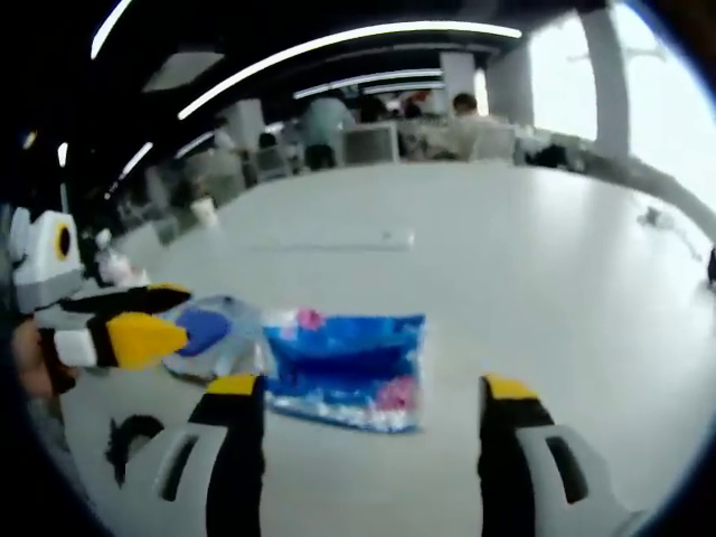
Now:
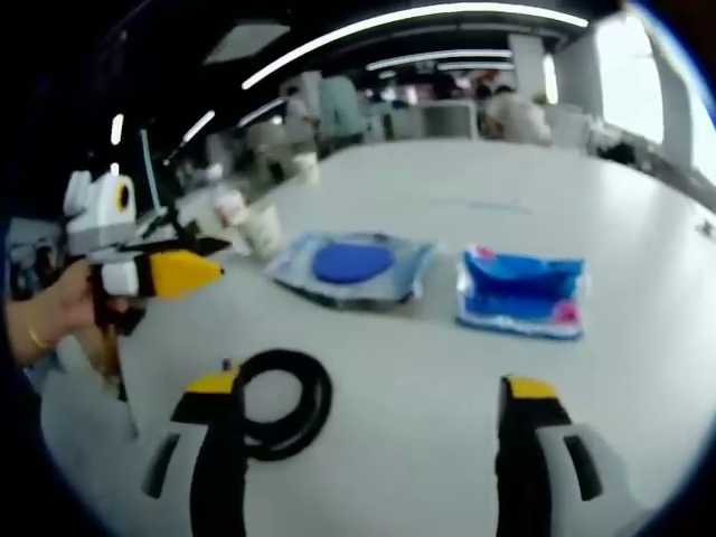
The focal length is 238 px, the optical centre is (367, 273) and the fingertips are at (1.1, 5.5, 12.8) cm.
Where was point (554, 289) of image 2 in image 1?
[387, 365]
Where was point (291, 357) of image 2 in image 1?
[150, 423]
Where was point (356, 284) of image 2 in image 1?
[192, 357]
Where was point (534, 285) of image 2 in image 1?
[361, 361]
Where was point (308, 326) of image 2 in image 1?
[161, 395]
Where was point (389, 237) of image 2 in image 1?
[235, 301]
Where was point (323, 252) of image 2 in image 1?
[180, 319]
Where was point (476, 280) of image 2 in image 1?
[279, 360]
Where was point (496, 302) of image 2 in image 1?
[318, 384]
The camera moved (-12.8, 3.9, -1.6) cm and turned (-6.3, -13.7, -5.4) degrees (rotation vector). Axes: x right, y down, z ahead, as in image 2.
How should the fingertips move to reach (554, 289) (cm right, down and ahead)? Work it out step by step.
In image 1: (387, 365)
Lens distortion: too large to triangulate
Depth by eye ≈ 17.1 cm
Right of the camera ≈ 17.4 cm
Down from the camera ≈ 1.5 cm
From the fingertips = (right, down, depth) − fingertips = (17.4, 1.5, 17.1) − (1.1, 5.5, 12.8) = (16.3, -4.0, 4.3) cm
Is that point where the fingertips would close? no
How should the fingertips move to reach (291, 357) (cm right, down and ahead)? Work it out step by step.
In image 1: (150, 423)
Lens distortion: too large to triangulate
Depth by eye ≈ 20.2 cm
Right of the camera ≈ -7.0 cm
Down from the camera ≈ 7.8 cm
From the fingertips = (right, down, depth) − fingertips = (-7.0, 7.8, 20.2) − (1.1, 5.5, 12.8) = (-8.1, 2.3, 7.4) cm
Is that point where the fingertips would close? no
